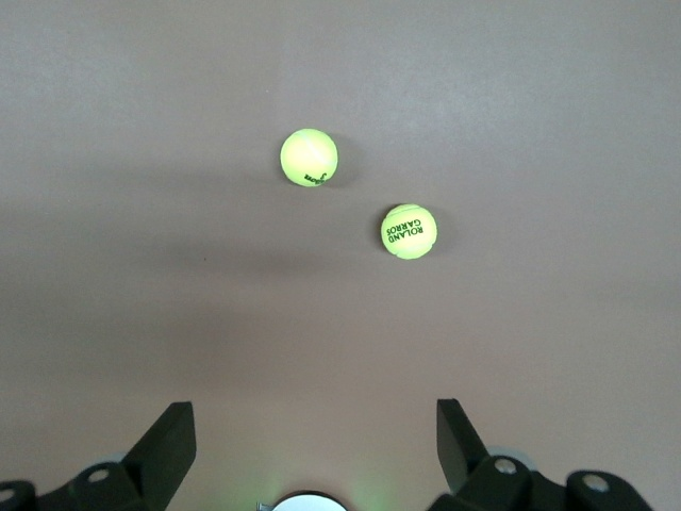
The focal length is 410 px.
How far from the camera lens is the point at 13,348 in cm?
61.5

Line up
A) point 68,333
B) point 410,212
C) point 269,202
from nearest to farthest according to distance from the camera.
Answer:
point 410,212 < point 269,202 < point 68,333

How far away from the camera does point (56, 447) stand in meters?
0.668

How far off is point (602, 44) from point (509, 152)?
0.509 ft

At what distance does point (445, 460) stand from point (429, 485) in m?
0.623

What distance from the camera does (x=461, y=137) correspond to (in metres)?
0.510

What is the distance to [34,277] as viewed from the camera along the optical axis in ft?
1.904

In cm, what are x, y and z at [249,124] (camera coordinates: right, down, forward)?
(-11.7, -16.6, 51.3)

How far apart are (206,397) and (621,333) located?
0.616m

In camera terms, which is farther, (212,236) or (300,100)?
(212,236)

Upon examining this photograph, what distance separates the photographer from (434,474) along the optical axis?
66.0 centimetres

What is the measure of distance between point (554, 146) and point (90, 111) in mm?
583

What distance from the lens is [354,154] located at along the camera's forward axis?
0.520 m

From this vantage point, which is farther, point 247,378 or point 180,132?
point 247,378

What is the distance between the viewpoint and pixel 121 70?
1.638 feet

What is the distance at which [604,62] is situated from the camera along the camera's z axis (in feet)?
1.573

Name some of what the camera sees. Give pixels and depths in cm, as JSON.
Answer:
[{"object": "plain ball", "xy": [309, 157], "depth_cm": 46.5}, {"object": "printed ball", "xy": [408, 231], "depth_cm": 48.5}]

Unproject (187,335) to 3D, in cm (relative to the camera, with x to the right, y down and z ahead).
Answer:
(-22.7, 11.5, 60.1)
